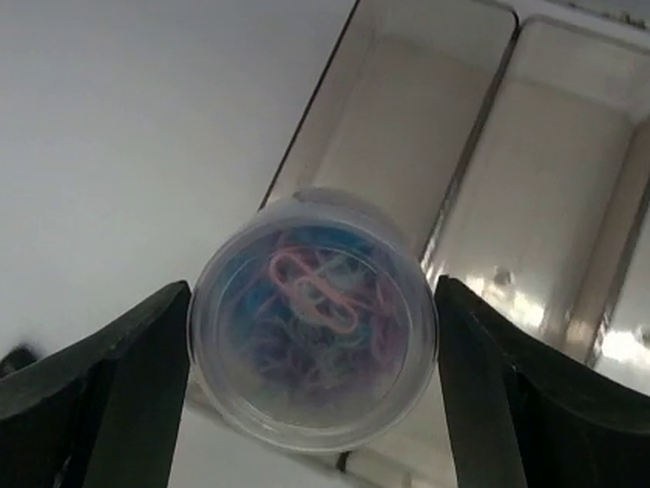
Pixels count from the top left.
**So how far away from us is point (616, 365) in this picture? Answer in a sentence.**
It's about 30.4 centimetres away.

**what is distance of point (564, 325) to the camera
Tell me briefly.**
Estimated at 31.1 centimetres.

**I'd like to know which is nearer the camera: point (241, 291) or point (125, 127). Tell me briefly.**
Closer: point (241, 291)

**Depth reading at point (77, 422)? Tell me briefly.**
Maybe 8.4 centimetres.

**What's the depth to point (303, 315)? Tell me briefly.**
About 15.6 centimetres.

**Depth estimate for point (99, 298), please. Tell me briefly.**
Somewhere near 34.6 centimetres.

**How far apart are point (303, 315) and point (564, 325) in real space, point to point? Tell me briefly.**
Around 20.2 centimetres.

